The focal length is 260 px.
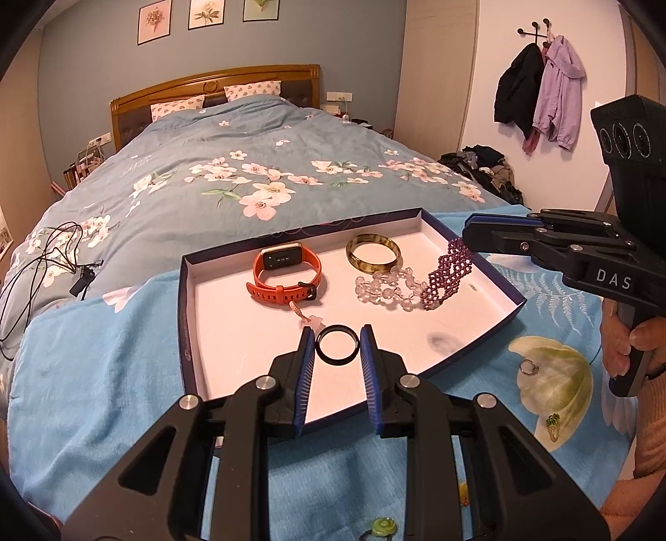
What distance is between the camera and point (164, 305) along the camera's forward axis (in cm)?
20.8

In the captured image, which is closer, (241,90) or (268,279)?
(268,279)

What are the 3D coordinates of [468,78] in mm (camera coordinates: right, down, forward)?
(994, -1427, 1335)

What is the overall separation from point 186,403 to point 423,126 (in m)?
2.472

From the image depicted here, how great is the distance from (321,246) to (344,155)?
71.4 cm

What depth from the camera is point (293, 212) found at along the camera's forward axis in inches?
18.48

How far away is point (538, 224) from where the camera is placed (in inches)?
4.59

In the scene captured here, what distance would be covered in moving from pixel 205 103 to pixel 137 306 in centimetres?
195.8

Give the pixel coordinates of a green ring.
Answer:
(383, 527)

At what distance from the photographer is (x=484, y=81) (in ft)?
4.062

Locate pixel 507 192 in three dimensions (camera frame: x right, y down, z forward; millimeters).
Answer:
(1073, -474, 1293)

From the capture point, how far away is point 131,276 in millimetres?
315

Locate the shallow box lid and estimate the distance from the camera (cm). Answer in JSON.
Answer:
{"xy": [187, 316], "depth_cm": 18.6}

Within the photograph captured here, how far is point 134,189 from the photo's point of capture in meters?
0.569

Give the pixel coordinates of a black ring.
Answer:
(337, 344)

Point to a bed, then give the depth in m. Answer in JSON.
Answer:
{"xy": [250, 174], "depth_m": 0.582}

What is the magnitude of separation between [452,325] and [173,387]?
245mm

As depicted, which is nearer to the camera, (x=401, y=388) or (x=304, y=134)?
(x=401, y=388)

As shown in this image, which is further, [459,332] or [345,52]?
[345,52]

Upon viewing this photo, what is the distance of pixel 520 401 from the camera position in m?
0.154

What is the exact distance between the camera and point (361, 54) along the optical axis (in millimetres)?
1729
